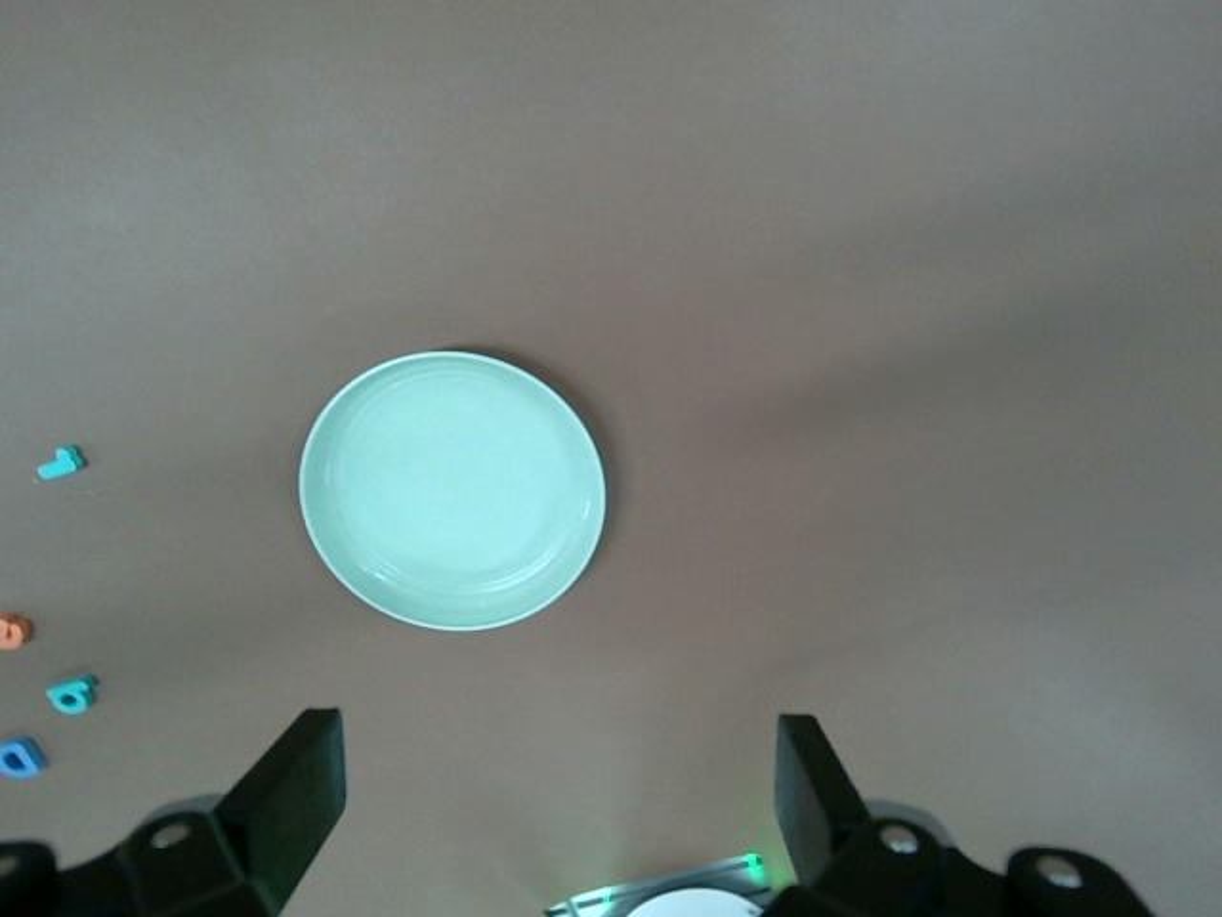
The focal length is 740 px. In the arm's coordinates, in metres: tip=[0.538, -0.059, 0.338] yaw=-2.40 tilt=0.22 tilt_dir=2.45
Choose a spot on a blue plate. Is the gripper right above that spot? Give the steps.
Blue plate: at (455, 488)
Going straight down, the gripper lands at: (577, 384)
Offset right in the image ≈ -0.084 m
Offset up in the image ≈ -0.070 m
Image right, in the arm's axes = (cos(yaw), sin(yaw)) = (cos(-2.40), sin(-2.40)) = (-0.737, -0.675)
Image up, in the arm's axes = (-sin(yaw), cos(yaw)) = (0.675, -0.737)
Move = offset right × image right + offset up × image up = -0.084 × (-0.737, -0.675) + (-0.070) × (0.675, -0.737) = (0.015, 0.108) m
New position = tip + move = (0.538, -0.059) + (0.015, 0.108) = (0.553, 0.049) m
Length of the move = √(0.015² + 0.108²) = 0.109 m
Lined up (within 0.02 m)? 0.109 ≥ 0.02, so no
